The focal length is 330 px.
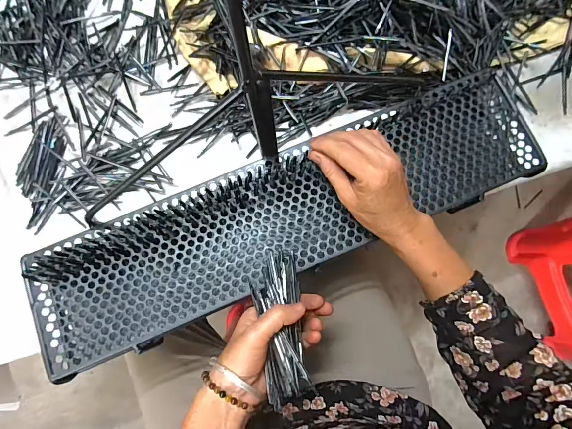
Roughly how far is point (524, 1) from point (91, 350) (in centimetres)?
77.5

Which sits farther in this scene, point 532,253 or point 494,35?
point 532,253

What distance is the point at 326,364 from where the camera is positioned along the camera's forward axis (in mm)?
455

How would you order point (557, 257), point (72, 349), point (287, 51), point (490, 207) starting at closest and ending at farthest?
point (72, 349) < point (287, 51) < point (557, 257) < point (490, 207)

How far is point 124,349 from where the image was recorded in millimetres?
356

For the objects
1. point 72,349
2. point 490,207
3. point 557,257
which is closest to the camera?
point 72,349

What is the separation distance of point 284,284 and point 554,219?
3.953 ft

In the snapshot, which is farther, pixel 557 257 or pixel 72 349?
pixel 557 257

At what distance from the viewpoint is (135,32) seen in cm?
53.1

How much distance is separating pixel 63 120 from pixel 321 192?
0.406m

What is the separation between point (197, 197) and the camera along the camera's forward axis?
382mm

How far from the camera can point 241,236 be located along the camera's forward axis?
1.250 ft

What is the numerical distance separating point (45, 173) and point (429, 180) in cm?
51.9

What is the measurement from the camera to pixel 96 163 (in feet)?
1.571

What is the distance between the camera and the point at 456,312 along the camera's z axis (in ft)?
1.071

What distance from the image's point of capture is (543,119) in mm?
510

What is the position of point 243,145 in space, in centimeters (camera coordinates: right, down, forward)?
(-6.4, -10.3, 49.5)

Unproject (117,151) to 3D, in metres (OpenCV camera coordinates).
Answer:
(-0.248, -0.093, 0.489)

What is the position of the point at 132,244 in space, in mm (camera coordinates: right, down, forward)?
(-173, 34, 376)

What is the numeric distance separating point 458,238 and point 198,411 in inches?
41.18

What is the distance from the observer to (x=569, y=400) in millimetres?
276

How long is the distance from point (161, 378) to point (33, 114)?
44.0 centimetres

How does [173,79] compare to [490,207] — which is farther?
[490,207]
